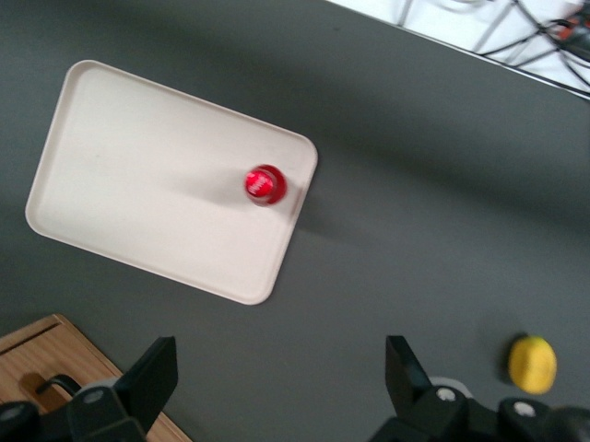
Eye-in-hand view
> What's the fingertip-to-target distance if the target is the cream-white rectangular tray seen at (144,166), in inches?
17.5
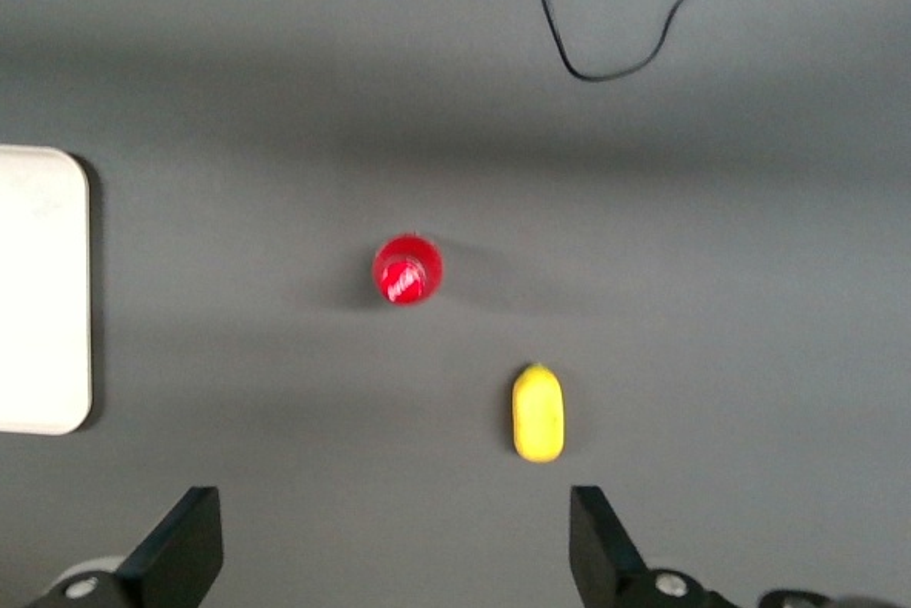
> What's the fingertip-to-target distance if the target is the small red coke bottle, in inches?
8.5
